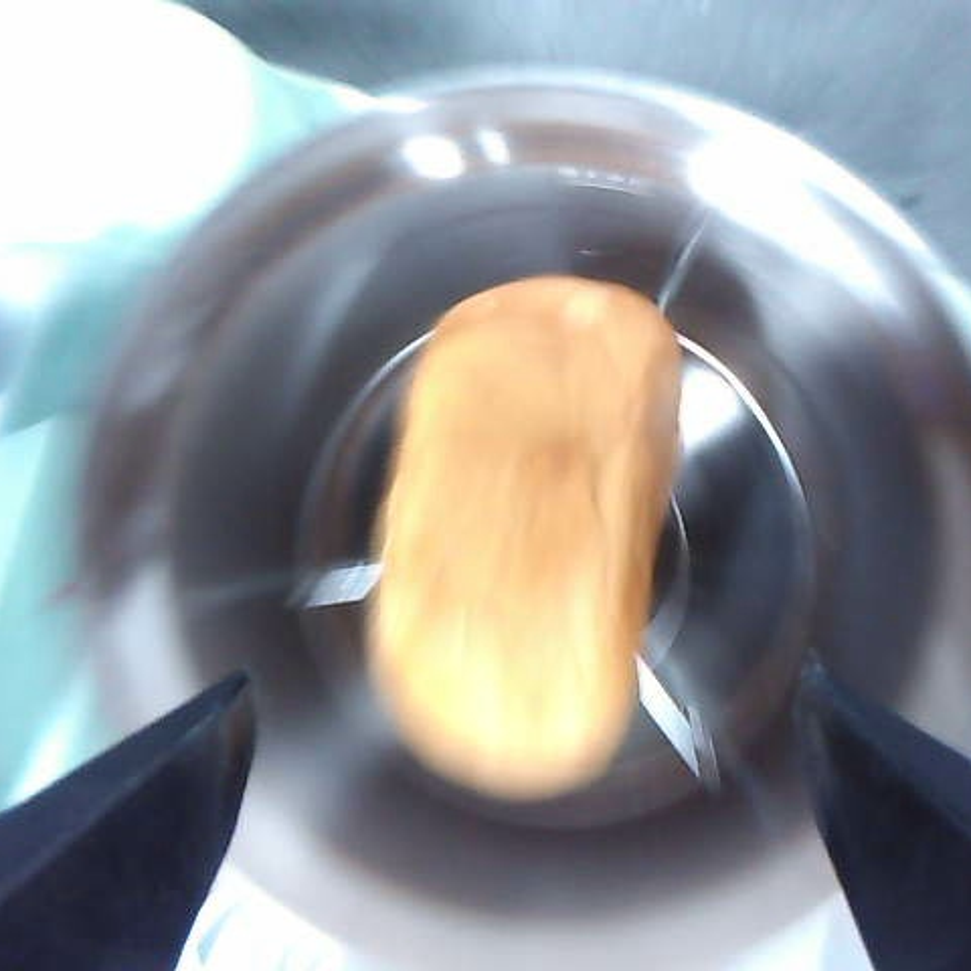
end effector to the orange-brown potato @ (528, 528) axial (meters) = 0.032
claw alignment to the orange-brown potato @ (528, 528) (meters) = 0.000 to the left, then 0.011 up
